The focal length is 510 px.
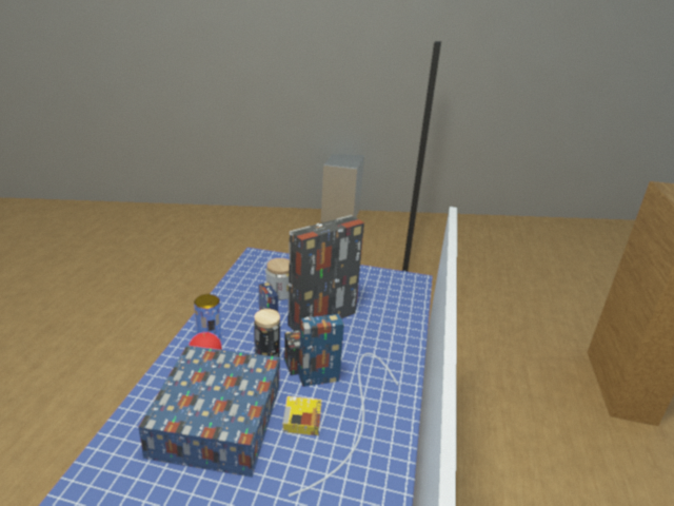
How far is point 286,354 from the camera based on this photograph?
4.052 feet

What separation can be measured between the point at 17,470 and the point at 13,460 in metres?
0.063

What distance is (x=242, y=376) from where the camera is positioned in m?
1.081

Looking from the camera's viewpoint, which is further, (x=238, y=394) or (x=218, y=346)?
(x=218, y=346)

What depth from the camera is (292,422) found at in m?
1.061

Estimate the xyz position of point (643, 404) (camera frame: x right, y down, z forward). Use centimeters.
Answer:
(132.9, 65.9, 232.8)

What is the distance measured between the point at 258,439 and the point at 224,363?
7.87 inches

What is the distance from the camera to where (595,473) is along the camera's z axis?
210.6 cm

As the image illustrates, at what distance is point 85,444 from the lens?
6.599ft

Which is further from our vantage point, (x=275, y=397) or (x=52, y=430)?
(x=52, y=430)

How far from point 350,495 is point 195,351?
45.6cm

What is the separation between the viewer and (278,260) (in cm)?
151.6

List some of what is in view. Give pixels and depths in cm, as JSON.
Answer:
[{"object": "jar", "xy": [266, 333], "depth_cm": 119.2}, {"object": "box", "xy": [324, 270], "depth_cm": 132.5}]

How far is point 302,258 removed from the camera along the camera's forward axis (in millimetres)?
1260

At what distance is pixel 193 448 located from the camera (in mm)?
948

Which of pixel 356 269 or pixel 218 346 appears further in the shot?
pixel 356 269

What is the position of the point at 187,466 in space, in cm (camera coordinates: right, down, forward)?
(-29.0, 41.6, 97.3)

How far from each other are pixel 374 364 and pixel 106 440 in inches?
25.01
